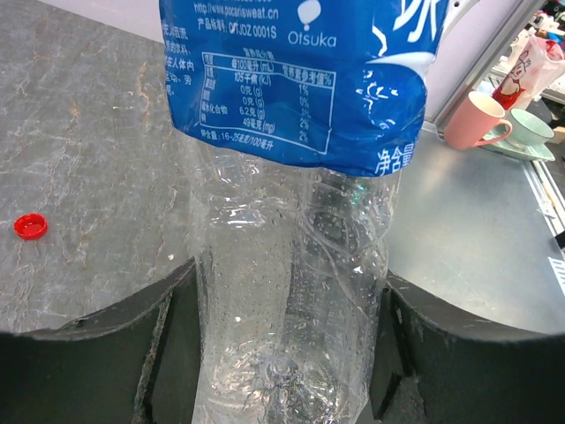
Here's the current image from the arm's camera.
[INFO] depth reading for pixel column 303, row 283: 100 millimetres
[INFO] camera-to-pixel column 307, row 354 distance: 107 millimetres
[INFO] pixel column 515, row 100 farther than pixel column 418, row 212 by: 278 millimetres
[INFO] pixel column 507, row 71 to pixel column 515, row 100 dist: 276 millimetres
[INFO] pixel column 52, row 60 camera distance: 571 millimetres
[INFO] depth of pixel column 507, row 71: 1073 millimetres
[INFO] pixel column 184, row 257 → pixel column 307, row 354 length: 344 millimetres
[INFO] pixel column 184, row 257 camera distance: 425 millimetres
